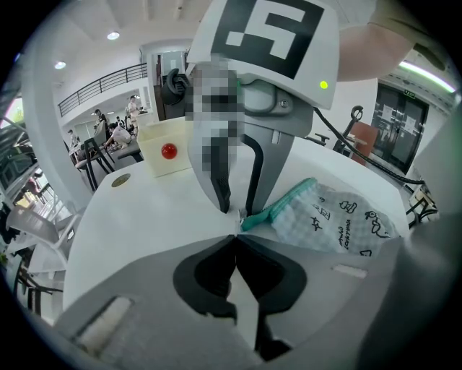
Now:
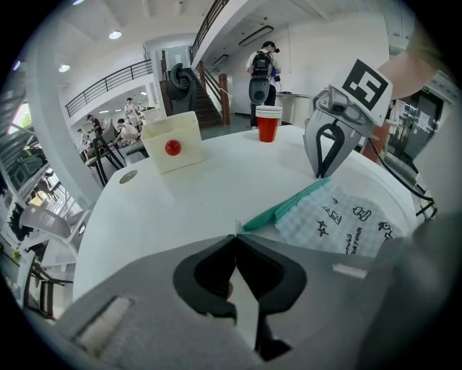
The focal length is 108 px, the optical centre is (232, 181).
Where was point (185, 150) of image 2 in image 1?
[181, 154]
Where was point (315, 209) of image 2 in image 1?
[307, 207]
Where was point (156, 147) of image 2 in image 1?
[151, 150]
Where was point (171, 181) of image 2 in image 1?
[166, 184]
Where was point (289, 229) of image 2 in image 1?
[285, 227]
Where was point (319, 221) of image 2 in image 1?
[312, 217]
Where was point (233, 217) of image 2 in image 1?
[230, 218]
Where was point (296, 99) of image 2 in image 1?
hidden
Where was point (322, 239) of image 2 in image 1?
[317, 233]
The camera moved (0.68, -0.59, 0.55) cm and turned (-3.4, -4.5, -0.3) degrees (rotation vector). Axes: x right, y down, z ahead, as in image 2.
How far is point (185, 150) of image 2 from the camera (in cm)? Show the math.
In image 1: (181, 154)
Lens distortion: small
Without the rotation = (181, 154) rotated by (3.4, 4.5, 0.3) degrees = (190, 148)
Disparity in x = 190 - 185 = 5 px, too small to triangulate
Estimated depth ~ 20.5 cm
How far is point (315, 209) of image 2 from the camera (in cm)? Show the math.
In image 1: (307, 207)
Lens distortion: too large to triangulate
Estimated depth ~ 10.4 cm
